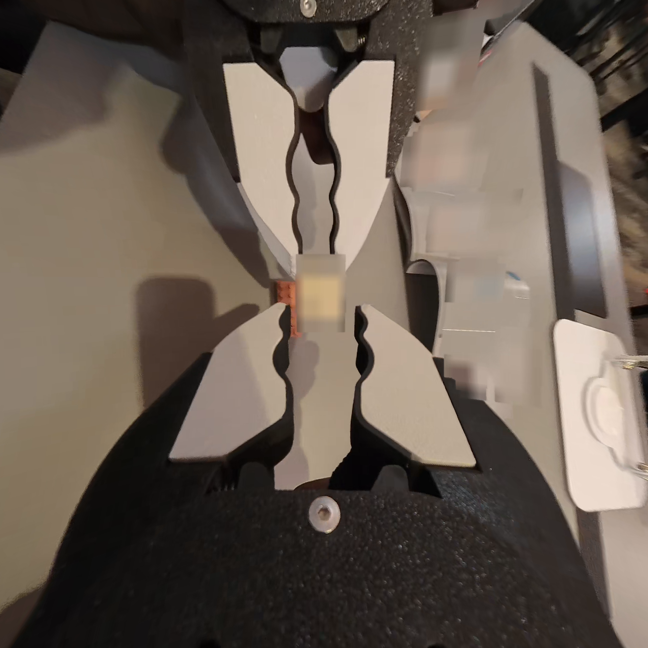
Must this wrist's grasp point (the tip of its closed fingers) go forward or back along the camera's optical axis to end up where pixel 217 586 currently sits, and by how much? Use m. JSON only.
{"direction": "back", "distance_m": 0.103}

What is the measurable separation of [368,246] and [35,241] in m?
0.248

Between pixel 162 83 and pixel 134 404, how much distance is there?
0.823 feet

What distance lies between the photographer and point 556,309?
36.8 cm

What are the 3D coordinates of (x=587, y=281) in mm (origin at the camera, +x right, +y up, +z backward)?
(395, 63, -408)

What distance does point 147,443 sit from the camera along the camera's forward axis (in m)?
0.065

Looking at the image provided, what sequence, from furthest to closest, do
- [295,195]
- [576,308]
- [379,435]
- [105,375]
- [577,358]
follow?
1. [576,308]
2. [577,358]
3. [105,375]
4. [295,195]
5. [379,435]

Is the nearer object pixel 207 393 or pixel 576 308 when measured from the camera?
pixel 207 393

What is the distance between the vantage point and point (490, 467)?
0.062 meters

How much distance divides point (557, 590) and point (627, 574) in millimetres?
494

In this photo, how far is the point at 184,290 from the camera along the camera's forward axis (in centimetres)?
19.9

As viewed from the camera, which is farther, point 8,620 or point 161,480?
point 8,620

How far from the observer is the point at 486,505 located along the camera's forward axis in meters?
0.056

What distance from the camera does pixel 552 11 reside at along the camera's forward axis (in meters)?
1.409

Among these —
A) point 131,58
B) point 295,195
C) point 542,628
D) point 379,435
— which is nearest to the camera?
point 542,628

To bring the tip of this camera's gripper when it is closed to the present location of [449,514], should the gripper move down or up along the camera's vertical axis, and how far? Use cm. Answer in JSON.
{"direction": "down", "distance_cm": 4.4}

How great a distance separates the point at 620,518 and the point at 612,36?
501.2cm

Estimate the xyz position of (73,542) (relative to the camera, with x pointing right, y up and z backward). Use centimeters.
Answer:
(-4.5, -3.9, -4.9)

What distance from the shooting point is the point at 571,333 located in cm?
36.3

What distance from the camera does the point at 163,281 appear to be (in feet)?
0.640

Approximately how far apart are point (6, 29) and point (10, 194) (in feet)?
0.425

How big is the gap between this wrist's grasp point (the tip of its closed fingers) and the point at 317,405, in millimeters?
107

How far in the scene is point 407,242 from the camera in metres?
0.289

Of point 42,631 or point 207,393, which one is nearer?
point 42,631

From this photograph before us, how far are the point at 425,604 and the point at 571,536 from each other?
1.33 inches

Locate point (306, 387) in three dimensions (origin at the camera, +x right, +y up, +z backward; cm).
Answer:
(-1.4, -5.2, -22.0)

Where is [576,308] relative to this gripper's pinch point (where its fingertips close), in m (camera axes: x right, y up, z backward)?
(0.358, 0.014, -0.241)
